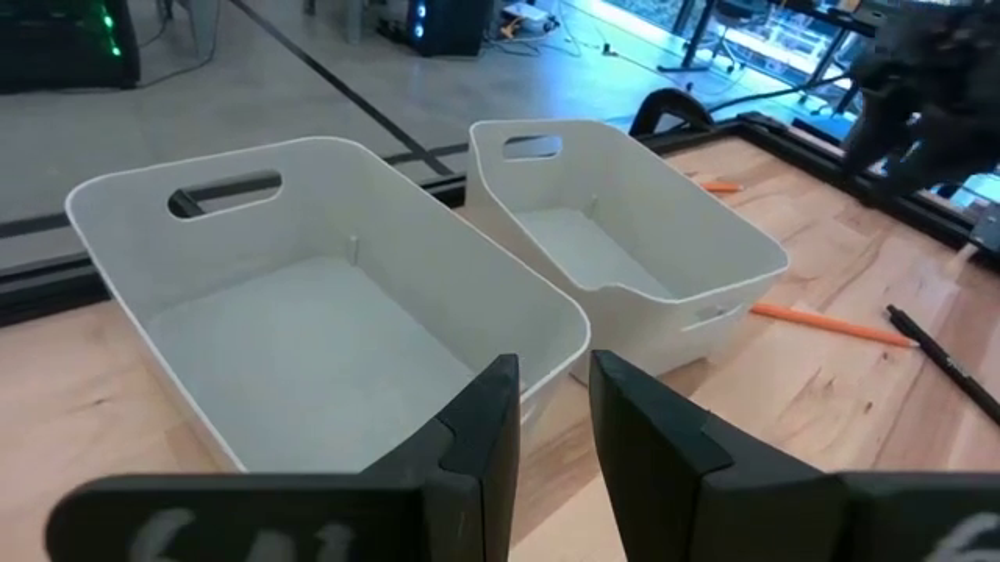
If someone looks at this photo as it is, which side, right or left, should they search for the white bin near column 324, row 302?
=> left
Which side of the orange pencil near column 783, row 313 is its far side from the gripper, left or right, as the camera sees it?
=> right
If the arm reached for the image centre instead of the orange pencil near column 783, row 313, which way would it need to shift to reach the orange pencil near column 783, row 313, left or right?
=> right
